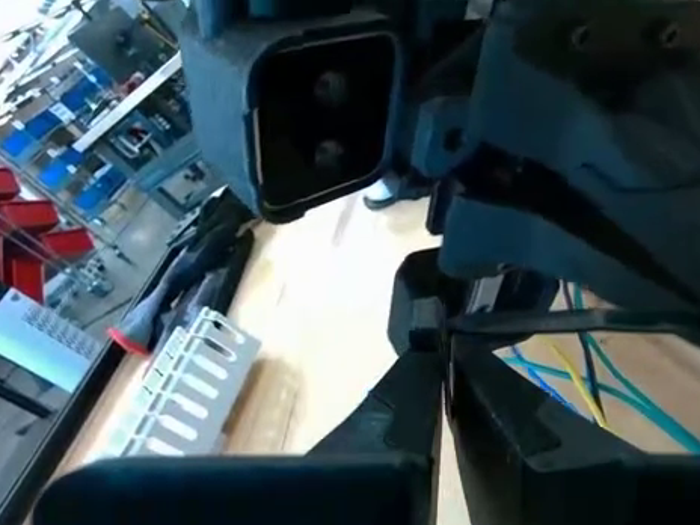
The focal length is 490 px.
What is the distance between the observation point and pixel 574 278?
11.2cm

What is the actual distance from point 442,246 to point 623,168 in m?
0.055

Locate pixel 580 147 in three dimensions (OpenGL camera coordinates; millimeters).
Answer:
(49, 25, -99)

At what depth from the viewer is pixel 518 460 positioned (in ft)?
0.190

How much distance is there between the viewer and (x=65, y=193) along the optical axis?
12.155ft

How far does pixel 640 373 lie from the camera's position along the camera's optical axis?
0.184m

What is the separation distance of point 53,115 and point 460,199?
167.48 inches

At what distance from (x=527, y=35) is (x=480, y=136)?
0.024 metres

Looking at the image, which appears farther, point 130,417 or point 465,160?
point 130,417

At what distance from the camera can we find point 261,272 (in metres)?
0.486

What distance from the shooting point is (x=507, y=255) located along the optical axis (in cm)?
12.5

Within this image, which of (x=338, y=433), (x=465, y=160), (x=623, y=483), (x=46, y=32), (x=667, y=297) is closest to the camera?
(x=623, y=483)

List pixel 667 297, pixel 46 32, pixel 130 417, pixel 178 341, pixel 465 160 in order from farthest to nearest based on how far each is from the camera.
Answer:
pixel 46 32 → pixel 178 341 → pixel 130 417 → pixel 465 160 → pixel 667 297

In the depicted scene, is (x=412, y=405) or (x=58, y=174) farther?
(x=58, y=174)

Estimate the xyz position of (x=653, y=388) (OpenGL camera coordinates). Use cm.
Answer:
(11.8, -4.9, -17.7)

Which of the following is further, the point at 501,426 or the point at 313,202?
the point at 313,202

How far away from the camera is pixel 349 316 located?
34.0cm

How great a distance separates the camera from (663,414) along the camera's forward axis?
168 mm

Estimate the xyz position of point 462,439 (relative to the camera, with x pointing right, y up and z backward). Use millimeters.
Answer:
(20, -32, -86)

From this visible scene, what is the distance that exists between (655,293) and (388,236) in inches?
11.53

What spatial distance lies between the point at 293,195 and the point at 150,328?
432mm

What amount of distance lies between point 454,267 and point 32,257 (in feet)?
13.420

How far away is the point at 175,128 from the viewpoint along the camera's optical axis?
3.661 meters
